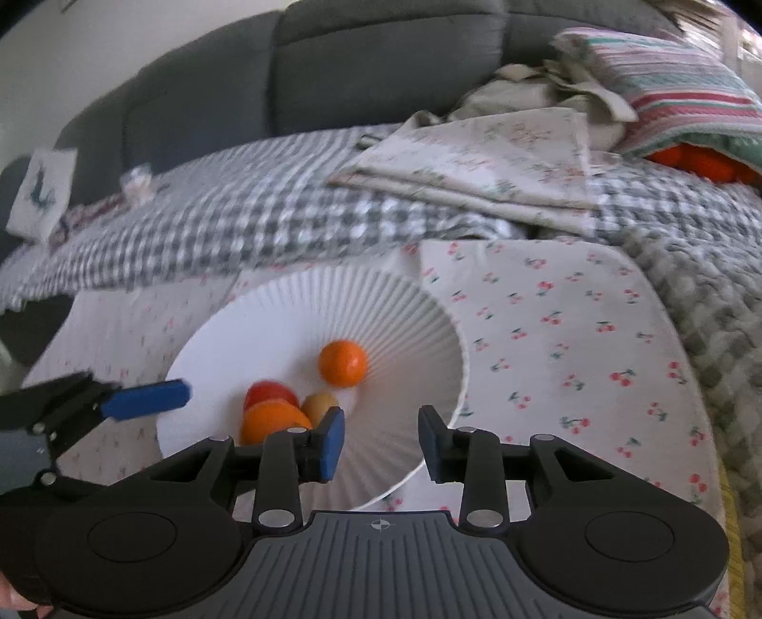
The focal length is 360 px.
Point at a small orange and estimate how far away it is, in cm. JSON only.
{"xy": [342, 362], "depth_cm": 23.4}
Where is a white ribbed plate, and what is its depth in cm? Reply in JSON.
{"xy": [274, 332], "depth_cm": 28.2}
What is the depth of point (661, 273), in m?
0.228
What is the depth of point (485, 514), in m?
0.058
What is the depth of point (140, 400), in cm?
15.6
